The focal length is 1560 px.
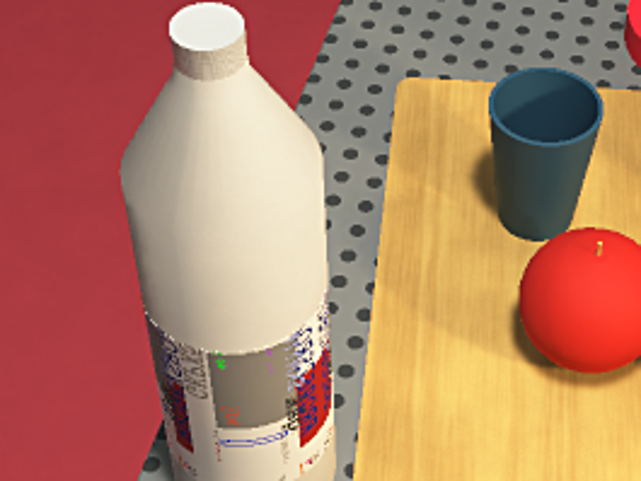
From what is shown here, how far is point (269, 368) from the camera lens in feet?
2.402

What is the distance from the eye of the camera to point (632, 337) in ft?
2.784

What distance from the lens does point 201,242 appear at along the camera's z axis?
2.177 feet

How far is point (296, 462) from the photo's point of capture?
797 mm

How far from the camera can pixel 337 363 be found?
90.7 cm

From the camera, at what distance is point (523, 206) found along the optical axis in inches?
37.00
